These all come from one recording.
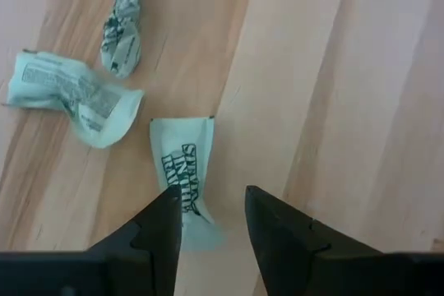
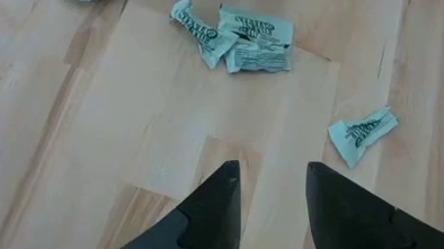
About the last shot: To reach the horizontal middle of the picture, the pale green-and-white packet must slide left.
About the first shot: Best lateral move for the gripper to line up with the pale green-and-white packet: left.
